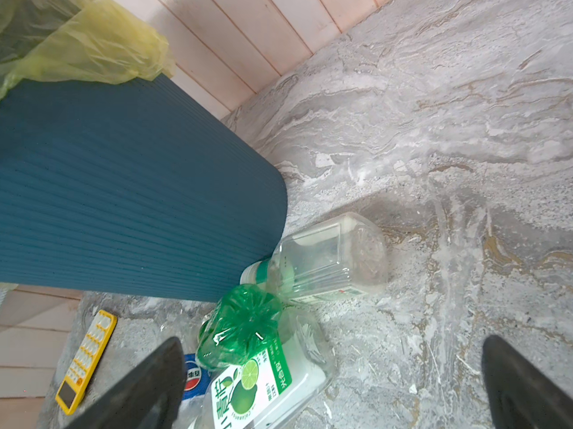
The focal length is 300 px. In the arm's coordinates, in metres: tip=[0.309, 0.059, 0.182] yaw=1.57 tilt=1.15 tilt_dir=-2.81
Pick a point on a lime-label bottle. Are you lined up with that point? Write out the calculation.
Lime-label bottle: at (258, 397)
Going straight down, the gripper lands at: (469, 371)
Error right in the picture ~ -0.164 m
Error up in the picture ~ -0.014 m
Picture right, in the arm's axes = (cos(yaw), sin(yaw)) = (cos(1.57), sin(1.57)) = (0.001, 1.000)
Picture up, in the arm's axes = (-sin(yaw), cos(yaw)) = (-1.000, 0.001)
Move = error right * picture right + error up * picture up = -0.164 * (0.001, 1.000) + (-0.014) * (-1.000, 0.001) = (0.014, -0.164) m
New position = tip + move = (0.309, 0.059) + (0.014, -0.164) = (0.323, -0.105) m
Length of the move = sqrt(0.014**2 + (-0.164)**2) = 0.165 m
Lined up (within 0.02 m)? 0.165 >= 0.02, so no
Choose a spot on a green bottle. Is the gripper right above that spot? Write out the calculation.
Green bottle: at (239, 322)
Going straight down, the gripper lands at: (469, 371)
Error right in the picture ~ -0.147 m
Error up in the picture ~ 0.034 m
Picture right, in the arm's axes = (cos(yaw), sin(yaw)) = (cos(1.57), sin(1.57)) = (0.001, 1.000)
Picture up, in the arm's axes = (-sin(yaw), cos(yaw)) = (-1.000, 0.001)
Move = error right * picture right + error up * picture up = -0.147 * (0.001, 1.000) + 0.034 * (-1.000, 0.001) = (-0.034, -0.147) m
New position = tip + move = (0.309, 0.059) + (-0.034, -0.147) = (0.275, -0.088) m
Length of the move = sqrt((-0.034)**2 + (-0.147)**2) = 0.151 m
Lined up (within 0.02 m)? 0.151 >= 0.02, so no
